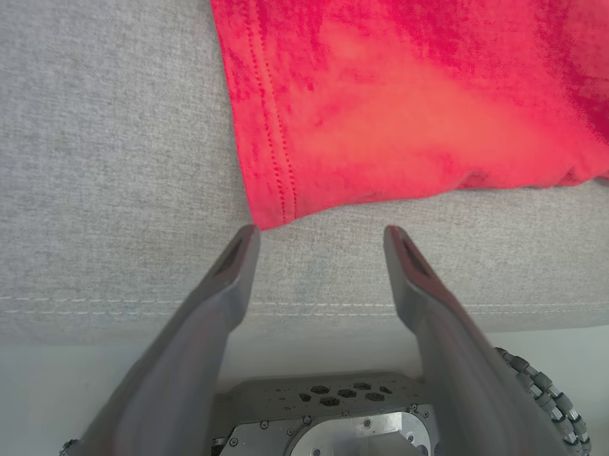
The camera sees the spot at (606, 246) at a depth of 20 centimetres.
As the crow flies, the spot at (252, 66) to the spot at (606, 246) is 26 centimetres.
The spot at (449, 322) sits 7 centimetres from the camera.
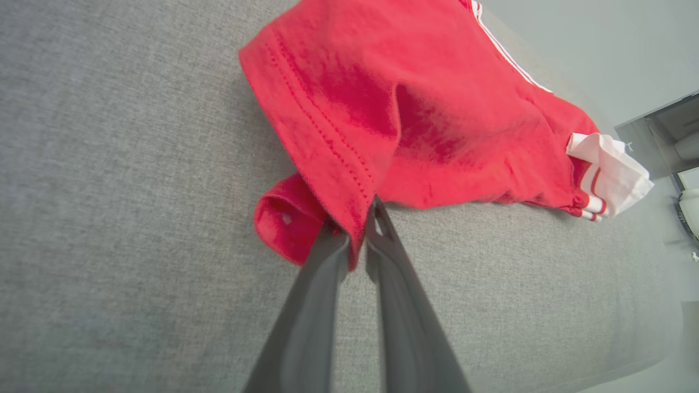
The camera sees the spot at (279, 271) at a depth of 12 centimetres.
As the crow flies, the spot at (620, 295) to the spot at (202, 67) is 42 centimetres.
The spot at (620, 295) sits 27 centimetres from the camera.
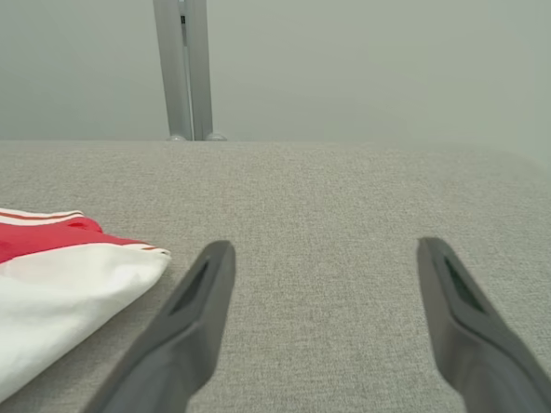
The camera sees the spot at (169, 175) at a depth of 39 centimetres.
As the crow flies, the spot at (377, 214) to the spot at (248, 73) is 48 centimetres.
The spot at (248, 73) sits 76 centimetres from the camera.
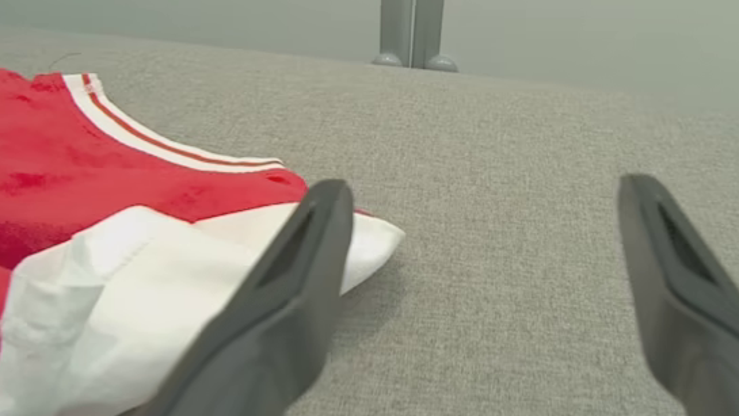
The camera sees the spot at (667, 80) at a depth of 76 centimetres.
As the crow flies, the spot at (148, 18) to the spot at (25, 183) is 55 centimetres.
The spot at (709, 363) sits 7 centimetres from the camera.
